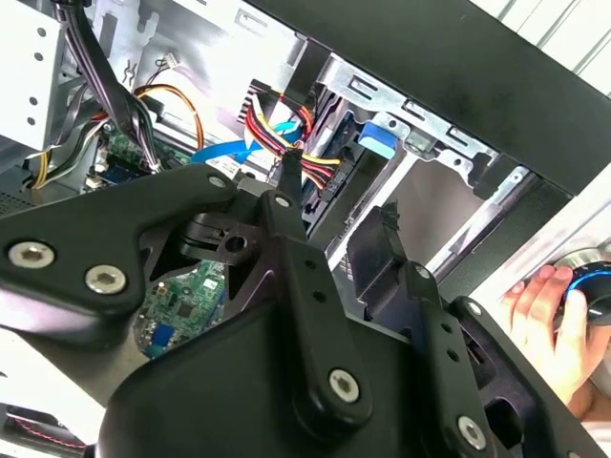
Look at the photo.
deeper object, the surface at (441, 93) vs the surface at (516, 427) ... the surface at (441, 93)
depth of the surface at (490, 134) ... 15 cm
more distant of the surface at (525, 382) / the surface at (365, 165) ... the surface at (365, 165)
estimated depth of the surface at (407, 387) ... 8 cm
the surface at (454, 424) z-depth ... 7 cm
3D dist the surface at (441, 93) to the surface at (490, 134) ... 3 cm
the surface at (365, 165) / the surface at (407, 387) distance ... 12 cm
